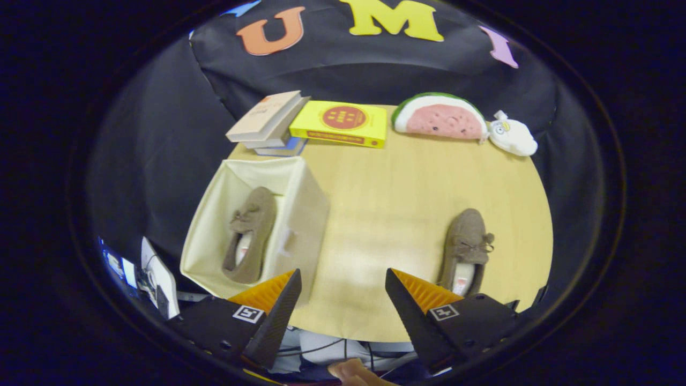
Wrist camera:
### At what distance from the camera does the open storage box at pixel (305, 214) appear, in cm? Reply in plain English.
Roughly 25.3 cm.

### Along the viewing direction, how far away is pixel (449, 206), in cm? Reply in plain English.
The depth is 34.6 cm.

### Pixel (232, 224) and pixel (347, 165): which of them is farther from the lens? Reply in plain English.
Pixel (347, 165), it's more distant.

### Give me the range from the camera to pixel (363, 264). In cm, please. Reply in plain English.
Approximately 30.3 cm.

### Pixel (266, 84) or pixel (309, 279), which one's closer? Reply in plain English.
The nearer one is pixel (309, 279).

